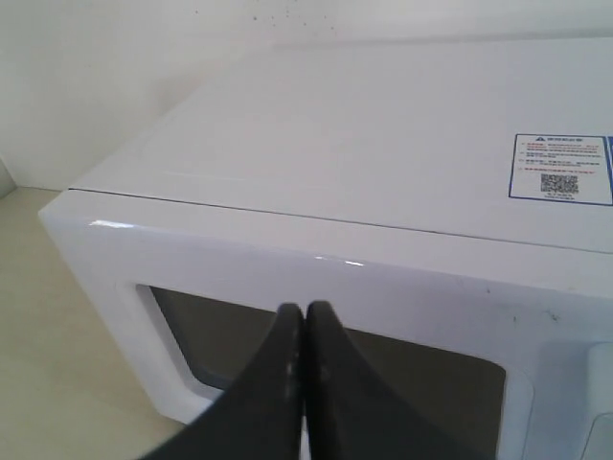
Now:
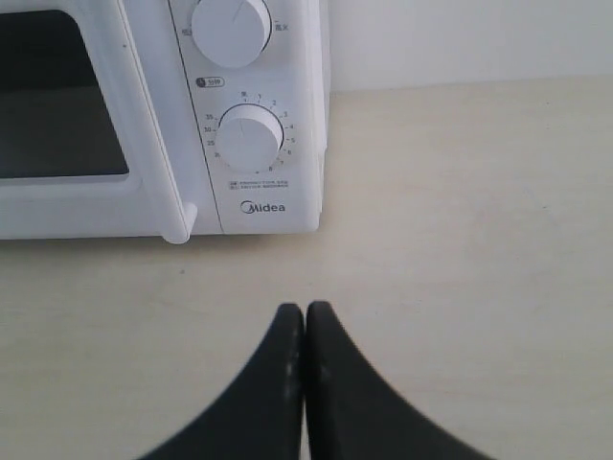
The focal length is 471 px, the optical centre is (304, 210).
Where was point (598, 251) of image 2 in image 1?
out of view
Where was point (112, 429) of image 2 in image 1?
out of view
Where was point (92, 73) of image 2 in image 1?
[501, 416]
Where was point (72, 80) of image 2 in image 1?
[466, 410]
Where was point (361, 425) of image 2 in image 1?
on the gripper
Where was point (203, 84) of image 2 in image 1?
out of view
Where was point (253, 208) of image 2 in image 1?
out of view
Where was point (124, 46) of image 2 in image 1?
out of view
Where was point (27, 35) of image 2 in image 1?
[431, 367]
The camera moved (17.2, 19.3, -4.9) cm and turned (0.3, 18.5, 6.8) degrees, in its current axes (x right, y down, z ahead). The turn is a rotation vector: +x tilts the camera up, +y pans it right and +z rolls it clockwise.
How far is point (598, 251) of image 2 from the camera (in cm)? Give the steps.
Same point in image 1: out of view, so can't triangulate
Depth: about 37.4 cm
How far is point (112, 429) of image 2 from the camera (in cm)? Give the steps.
Same point in image 1: out of view, so can't triangulate
Depth: about 28.6 cm
